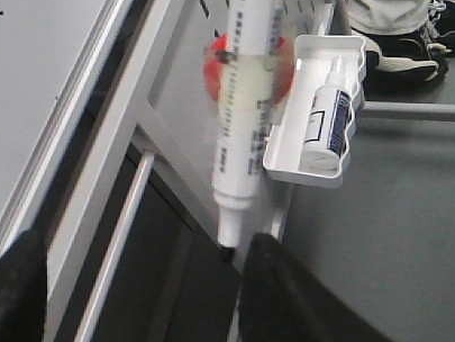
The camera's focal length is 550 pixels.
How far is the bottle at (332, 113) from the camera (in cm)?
57.9
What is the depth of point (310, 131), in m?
0.616
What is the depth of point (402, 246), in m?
0.974
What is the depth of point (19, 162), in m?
0.284
